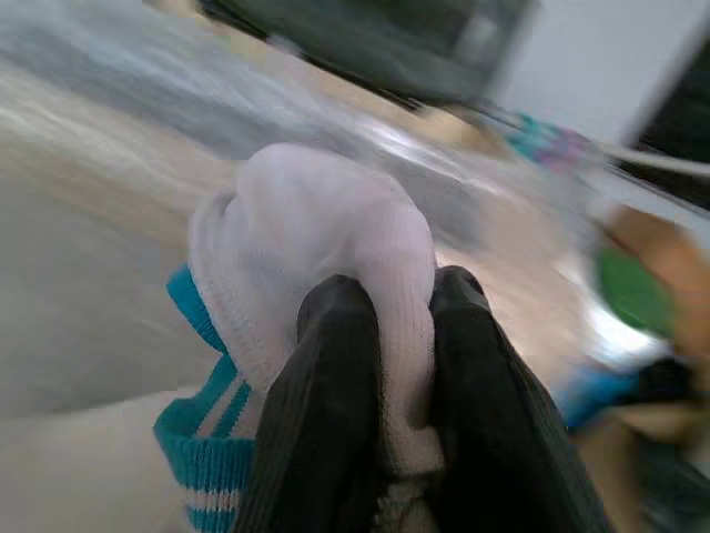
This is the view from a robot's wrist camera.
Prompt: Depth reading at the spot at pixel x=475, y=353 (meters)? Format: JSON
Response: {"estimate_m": 0.061}

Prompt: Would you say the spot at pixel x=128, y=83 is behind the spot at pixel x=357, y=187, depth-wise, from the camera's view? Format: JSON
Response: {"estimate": true}

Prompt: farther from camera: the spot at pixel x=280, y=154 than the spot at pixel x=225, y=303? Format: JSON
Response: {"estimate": true}

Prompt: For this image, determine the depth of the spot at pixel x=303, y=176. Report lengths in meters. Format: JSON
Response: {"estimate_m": 0.111}

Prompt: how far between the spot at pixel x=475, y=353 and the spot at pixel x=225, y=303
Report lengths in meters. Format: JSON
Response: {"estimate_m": 0.056}

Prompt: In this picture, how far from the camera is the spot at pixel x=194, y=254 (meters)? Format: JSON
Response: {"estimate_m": 0.103}

